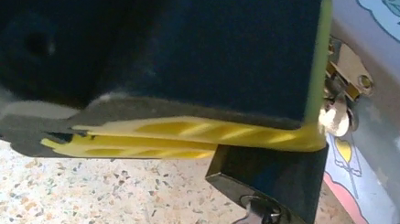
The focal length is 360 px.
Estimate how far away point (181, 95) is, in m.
0.043
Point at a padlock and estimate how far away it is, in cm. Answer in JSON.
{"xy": [269, 178], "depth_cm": 8.5}
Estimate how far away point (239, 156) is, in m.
0.085
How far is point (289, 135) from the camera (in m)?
0.070
